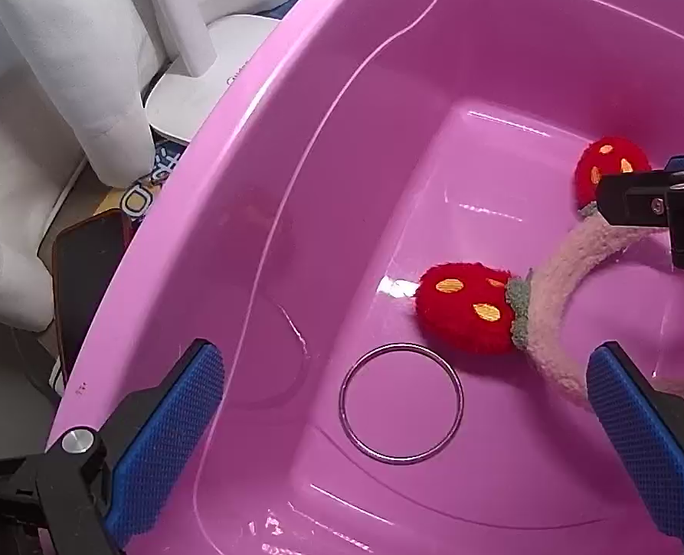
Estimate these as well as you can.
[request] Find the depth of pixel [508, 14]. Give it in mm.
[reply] about 245 mm
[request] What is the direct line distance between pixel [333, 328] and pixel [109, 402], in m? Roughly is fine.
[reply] about 0.17 m
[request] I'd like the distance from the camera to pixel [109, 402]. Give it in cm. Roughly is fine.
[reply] about 10 cm
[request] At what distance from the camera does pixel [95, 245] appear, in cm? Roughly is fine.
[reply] about 32 cm
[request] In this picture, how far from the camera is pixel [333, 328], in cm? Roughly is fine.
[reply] about 26 cm
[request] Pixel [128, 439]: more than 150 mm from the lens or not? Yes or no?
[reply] no
